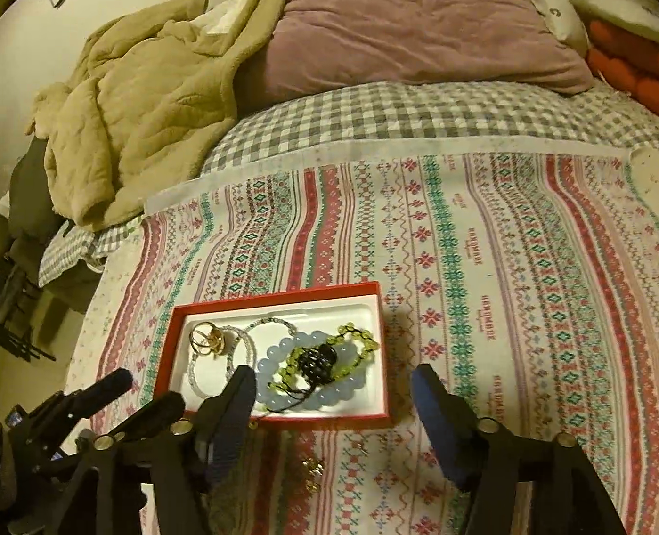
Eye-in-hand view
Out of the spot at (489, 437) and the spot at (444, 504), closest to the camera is the spot at (489, 437).
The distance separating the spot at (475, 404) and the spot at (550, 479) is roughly 15 centimeters.
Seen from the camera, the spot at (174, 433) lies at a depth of 7 centimeters.
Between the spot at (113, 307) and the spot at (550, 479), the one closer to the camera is the spot at (550, 479).
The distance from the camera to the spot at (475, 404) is 17 centimeters.
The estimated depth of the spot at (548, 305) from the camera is 19 centimeters.
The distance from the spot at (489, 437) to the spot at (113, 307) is 51 centimeters.
